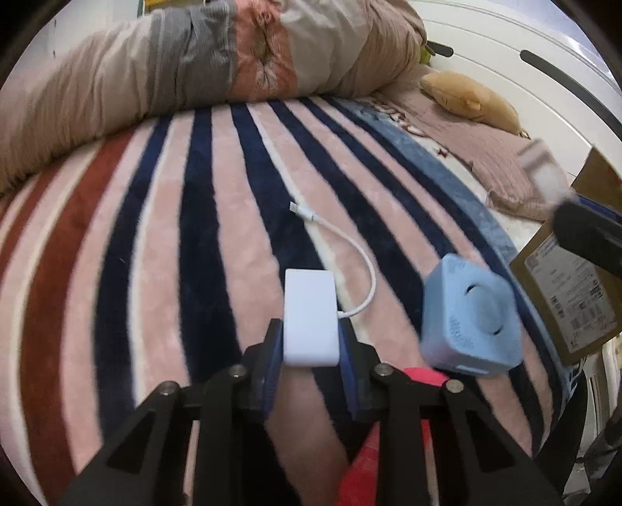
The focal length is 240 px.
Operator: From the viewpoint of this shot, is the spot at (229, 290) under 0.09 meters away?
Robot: no
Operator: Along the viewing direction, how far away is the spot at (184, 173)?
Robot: Roughly 21.2 centimeters.
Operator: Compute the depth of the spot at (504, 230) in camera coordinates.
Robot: Estimated at 23.8 centimeters.
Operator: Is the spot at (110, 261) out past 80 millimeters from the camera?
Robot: yes
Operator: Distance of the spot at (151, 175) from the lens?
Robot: Looks like 20.6 centimeters.
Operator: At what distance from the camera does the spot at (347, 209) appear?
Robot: 20.4 centimeters.
